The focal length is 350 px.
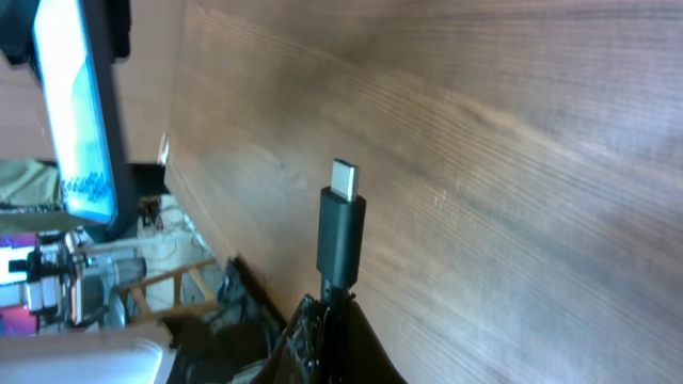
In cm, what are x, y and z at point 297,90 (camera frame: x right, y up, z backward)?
(-5.5, 13.4, -46.1)

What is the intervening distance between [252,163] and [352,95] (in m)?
0.233

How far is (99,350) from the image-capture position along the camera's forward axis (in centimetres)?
33.6

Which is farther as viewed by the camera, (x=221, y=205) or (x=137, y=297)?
(x=137, y=297)

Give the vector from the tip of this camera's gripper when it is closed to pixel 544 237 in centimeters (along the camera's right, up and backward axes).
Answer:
(15.3, 0.0, -16.0)

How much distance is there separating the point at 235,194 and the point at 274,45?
0.255m

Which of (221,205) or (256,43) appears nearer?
(256,43)

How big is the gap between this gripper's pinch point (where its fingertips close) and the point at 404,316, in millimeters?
280

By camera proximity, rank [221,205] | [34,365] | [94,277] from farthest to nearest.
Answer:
[94,277], [221,205], [34,365]

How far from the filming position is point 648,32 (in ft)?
0.689

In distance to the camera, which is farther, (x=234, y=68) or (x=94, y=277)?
(x=94, y=277)

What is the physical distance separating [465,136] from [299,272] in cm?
28.9

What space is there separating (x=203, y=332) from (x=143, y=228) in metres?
3.113

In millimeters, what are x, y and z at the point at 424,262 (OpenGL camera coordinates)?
(82, -69, -331)

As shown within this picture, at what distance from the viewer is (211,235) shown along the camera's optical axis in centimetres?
67.4

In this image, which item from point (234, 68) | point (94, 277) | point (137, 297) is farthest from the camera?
point (94, 277)

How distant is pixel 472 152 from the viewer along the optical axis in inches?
11.49

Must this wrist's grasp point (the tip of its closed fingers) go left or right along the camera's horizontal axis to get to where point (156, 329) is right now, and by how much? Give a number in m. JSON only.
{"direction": "left", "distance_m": 0.206}

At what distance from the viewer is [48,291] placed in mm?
1947

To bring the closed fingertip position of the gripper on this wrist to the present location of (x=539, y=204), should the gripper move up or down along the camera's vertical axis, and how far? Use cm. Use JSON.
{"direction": "up", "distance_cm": 2.4}

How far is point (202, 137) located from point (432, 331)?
0.566 metres

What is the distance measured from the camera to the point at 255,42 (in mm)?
532

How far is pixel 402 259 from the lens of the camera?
1.146 ft

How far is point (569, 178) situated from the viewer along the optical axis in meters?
0.242

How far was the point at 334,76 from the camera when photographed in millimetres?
409

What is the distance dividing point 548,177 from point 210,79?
1.955ft

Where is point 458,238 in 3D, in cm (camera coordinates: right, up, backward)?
(10.6, -4.2, -30.5)
